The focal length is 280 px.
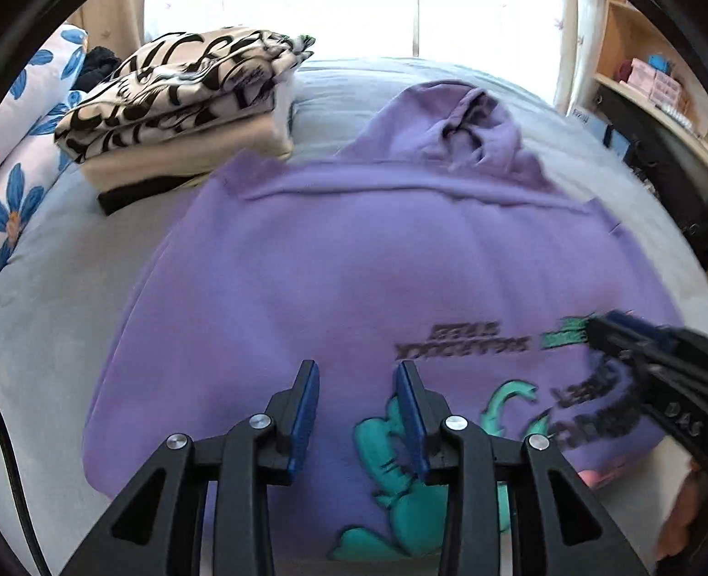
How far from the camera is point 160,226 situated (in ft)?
0.724

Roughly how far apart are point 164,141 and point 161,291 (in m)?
0.197

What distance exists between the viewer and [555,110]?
617 millimetres

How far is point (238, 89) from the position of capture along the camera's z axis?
0.202 metres

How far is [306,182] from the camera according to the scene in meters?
0.201

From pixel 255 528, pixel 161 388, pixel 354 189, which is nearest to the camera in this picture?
pixel 255 528

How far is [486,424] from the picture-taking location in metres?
0.104

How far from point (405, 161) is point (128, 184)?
1.041ft

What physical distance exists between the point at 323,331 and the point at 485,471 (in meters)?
0.097

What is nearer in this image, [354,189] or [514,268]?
[514,268]

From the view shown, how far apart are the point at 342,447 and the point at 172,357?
3.71 inches

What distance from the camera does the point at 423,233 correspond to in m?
0.166

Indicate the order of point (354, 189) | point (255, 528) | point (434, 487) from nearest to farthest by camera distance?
point (255, 528)
point (434, 487)
point (354, 189)

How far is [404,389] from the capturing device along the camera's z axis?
0.307 ft

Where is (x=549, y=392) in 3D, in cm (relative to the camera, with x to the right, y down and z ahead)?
(10.0, 5.2, 11.1)

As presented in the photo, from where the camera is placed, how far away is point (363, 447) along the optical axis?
3.95 inches

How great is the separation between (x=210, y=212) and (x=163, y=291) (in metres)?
0.067

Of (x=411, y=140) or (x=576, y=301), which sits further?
(x=411, y=140)

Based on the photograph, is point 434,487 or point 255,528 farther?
point 434,487

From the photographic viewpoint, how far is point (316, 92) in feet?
1.395

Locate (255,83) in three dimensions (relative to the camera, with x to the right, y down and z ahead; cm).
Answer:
(-9.1, -19.4, 20.1)

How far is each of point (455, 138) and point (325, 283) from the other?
26.9cm

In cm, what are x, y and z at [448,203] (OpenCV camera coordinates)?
(6.6, -5.9, 18.4)
